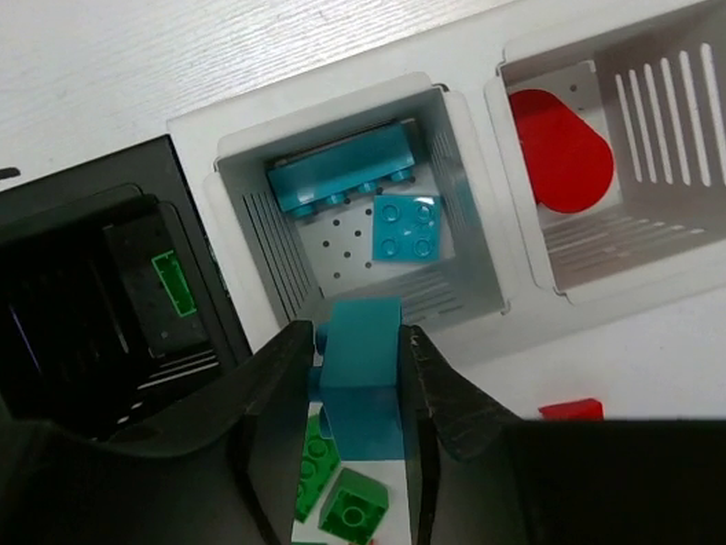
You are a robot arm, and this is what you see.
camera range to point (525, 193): 16.9 cm
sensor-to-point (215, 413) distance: 8.5 cm
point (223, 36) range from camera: 28.4 cm
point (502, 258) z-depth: 17.3 cm
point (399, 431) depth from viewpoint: 13.6 cm
